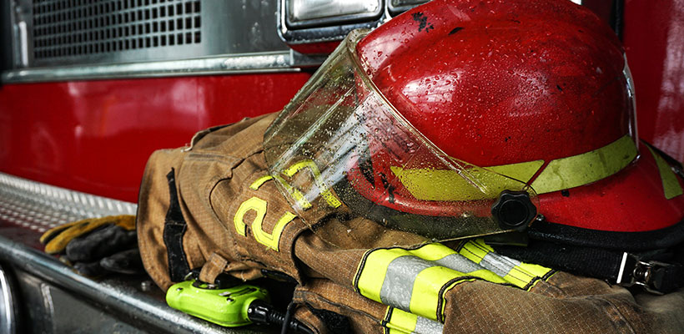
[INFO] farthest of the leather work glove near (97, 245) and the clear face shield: the leather work glove
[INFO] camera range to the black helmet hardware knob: 56cm
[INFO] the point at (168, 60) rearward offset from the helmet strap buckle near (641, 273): 61cm
